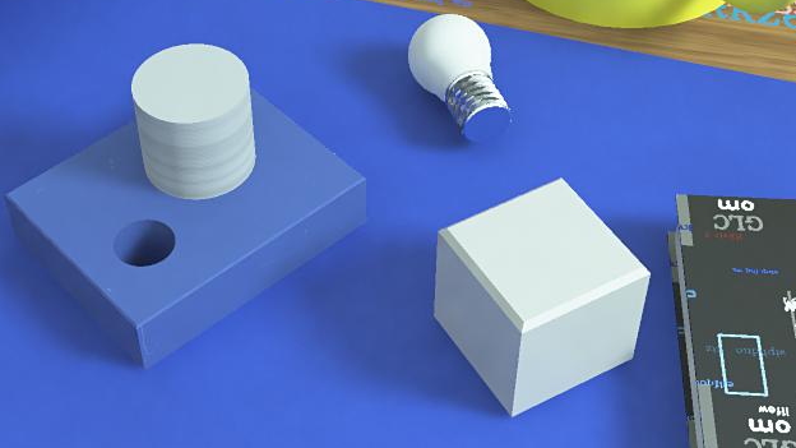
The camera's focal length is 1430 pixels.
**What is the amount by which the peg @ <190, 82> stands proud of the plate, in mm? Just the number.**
26

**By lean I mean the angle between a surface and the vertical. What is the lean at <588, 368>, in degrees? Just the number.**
0

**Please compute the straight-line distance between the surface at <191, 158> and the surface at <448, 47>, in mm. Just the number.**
82

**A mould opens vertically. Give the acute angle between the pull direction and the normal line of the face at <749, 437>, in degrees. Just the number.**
0

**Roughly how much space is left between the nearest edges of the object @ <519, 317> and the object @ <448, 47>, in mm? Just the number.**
41

